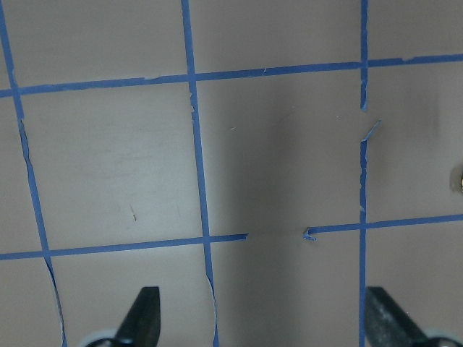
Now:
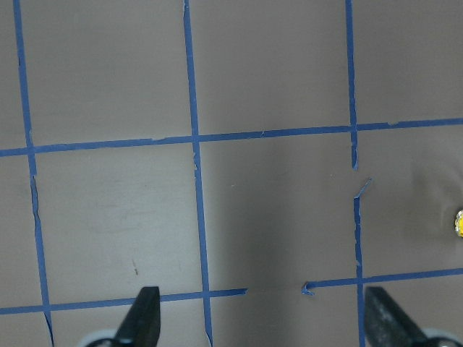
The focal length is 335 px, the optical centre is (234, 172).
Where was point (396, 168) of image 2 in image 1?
[407, 108]
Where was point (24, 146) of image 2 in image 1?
[8, 87]
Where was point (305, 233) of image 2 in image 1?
[308, 178]
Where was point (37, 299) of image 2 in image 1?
[37, 245]
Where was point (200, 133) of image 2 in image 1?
[196, 71]
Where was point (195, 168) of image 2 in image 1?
[192, 110]
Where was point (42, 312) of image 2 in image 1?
[42, 258]
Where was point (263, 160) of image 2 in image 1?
[265, 100]
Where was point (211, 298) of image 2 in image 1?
[212, 243]
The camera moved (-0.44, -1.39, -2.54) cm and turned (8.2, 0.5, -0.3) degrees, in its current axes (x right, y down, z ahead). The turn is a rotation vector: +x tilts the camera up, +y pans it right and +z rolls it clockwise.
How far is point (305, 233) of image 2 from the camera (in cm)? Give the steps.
In image 1: (308, 178)
Lens distortion: small
Without the rotation = (308, 178) rotated by (-8.2, -0.5, 0.3) degrees = (306, 227)
Shift in y = 227 - 233 = -6 px, too small to triangulate
Depth by eye ≈ 51.9 cm
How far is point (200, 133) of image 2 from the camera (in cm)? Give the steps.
In image 1: (196, 71)
Lens distortion: small
Without the rotation = (196, 71) rotated by (-8.2, -0.5, 0.3) degrees = (195, 121)
Shift in y = 121 - 133 = -12 px
Pixels from centre = 121 - 172 = -51 px
Depth = (focal length * move down - pixels from centre * move ahead) / shift = (335 * (-1.39) - (-51) * (-2.54)) / (-12) = (-465.65 - 129.54) / (-12) = -595.19 / (-12) = 49.6 cm
